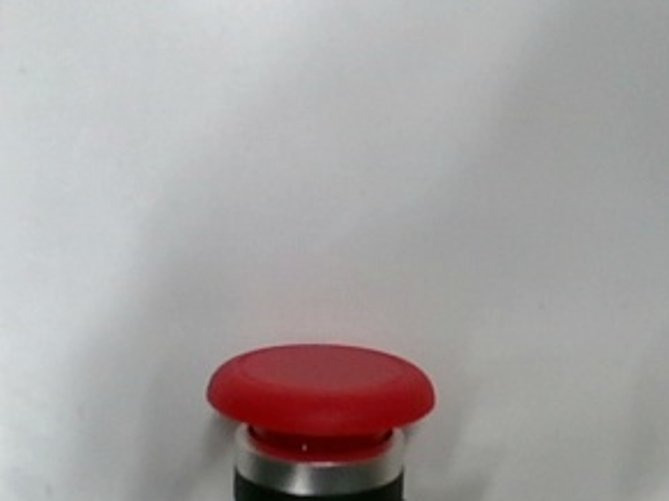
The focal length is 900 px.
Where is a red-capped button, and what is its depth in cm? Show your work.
Pixel: (331, 398)
Endpoints: (211, 400), (432, 400)
Size in the image = 432 − 211 = 221 px
Real size ≈ 3.7 cm
Depth = focal length × real size ÷ size in the image = 900 × 3.7 ÷ 221 = 15.1 cm
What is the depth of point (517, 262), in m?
0.175
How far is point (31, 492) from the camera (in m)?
0.174
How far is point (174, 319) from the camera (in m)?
0.172
